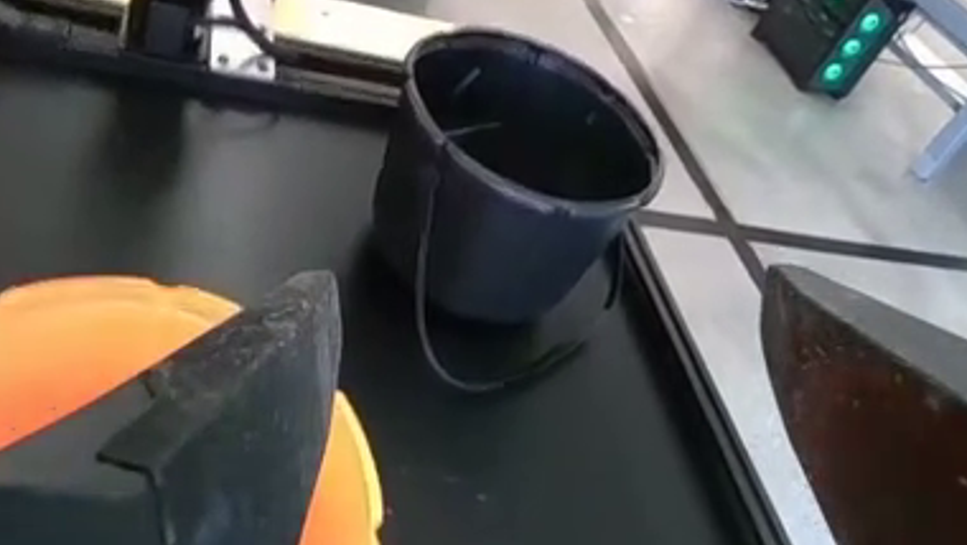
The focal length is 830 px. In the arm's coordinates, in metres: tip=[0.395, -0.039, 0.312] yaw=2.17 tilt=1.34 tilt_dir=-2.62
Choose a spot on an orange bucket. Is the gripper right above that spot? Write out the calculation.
Orange bucket: at (13, 357)
Where the gripper would land: below the picture
Gap right in the picture ≈ -0.110 m
Gap up in the picture ≈ 0.124 m
Picture right, in the arm's axes = (cos(yaw), sin(yaw)) = (cos(2.17), sin(2.17)) = (-0.564, 0.826)
Picture up, in the arm's axes = (-sin(yaw), cos(yaw)) = (-0.826, -0.564)
Move = gap right · picture right + gap up · picture up = -0.110 · (-0.564, 0.826) + 0.124 · (-0.826, -0.564) = (-0.040, -0.161) m
Goal = tip + move = (0.395, -0.039) + (-0.040, -0.161) = (0.355, -0.200) m
Distance to move = √((-0.040)² + (-0.161)²) = 0.166 m
Lined up (within 0.02 m)? 0.166 ≥ 0.02, so no
